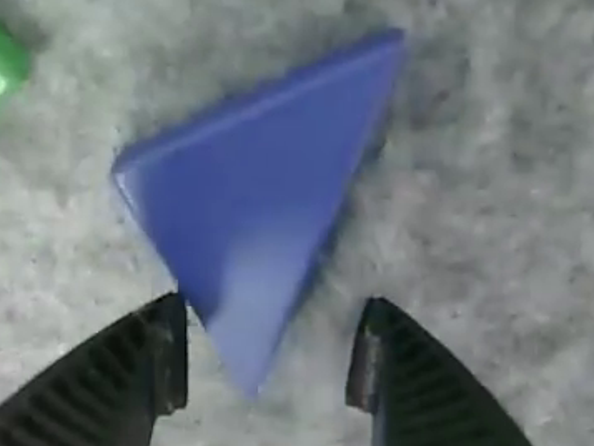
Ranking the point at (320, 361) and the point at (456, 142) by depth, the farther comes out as the point at (320, 361).
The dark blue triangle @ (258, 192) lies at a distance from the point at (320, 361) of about 4.0 cm.
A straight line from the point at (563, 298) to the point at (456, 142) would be 3.5 cm long.
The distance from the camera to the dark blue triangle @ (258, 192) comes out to 11.3 cm.
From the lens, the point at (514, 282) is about 13.1 cm away.
